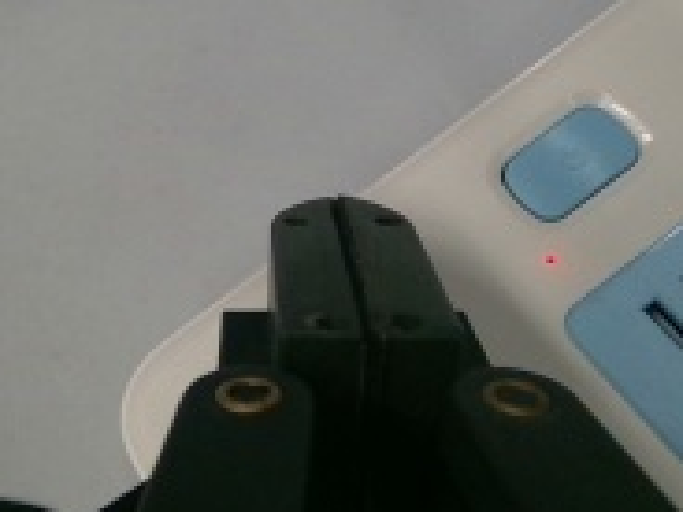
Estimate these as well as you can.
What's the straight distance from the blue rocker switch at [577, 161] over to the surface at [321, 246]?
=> My estimate is 0.046 m.
